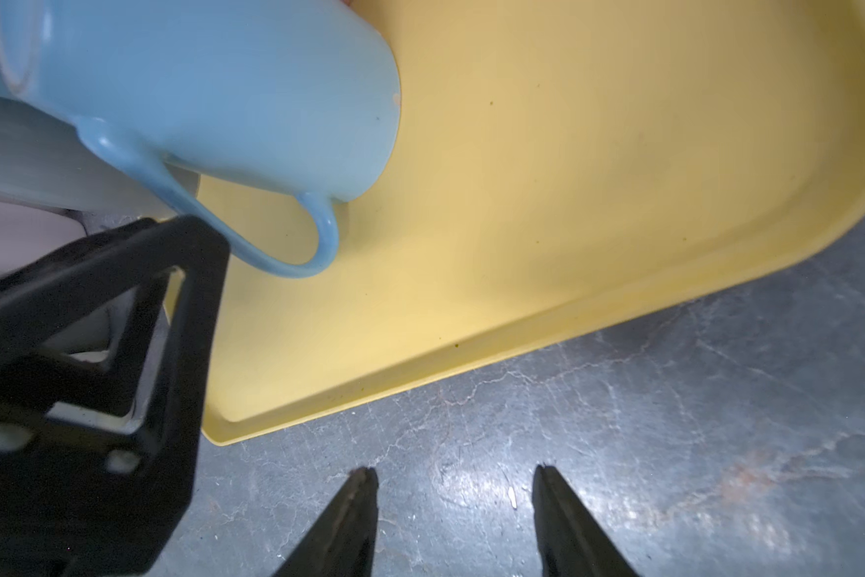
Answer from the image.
**Which way across the photo must the light blue mug at column 249, row 91 be dragged so that it reaches the yellow tray at column 638, row 151? Answer right or left.**
right

**If the camera-carrying gripper advances 10 cm, do the fingertips travel past the point even with the light blue mug at column 249, row 91? Write 1 for yes and 0 for no.**
1

**Does a 4.3 cm forward stroke of the gripper carry the fingertips past the yellow tray at column 638, row 151? Write 1 for yes and 0 for no.**
0

